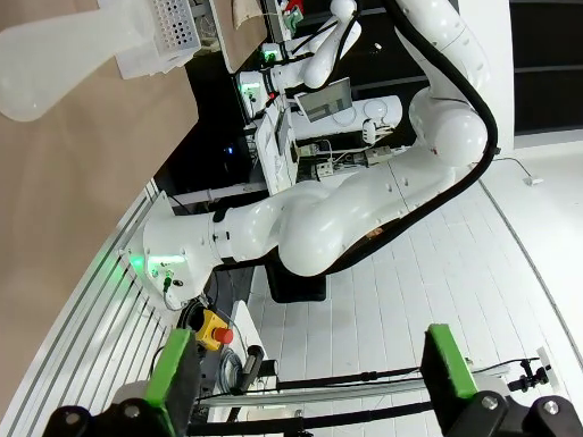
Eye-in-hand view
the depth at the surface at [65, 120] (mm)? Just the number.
436
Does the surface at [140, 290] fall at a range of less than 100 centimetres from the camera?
yes
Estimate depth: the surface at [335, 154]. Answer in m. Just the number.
5.267
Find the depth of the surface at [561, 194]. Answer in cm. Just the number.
359.8
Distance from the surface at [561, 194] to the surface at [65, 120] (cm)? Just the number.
439.8
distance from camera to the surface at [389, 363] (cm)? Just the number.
275.5
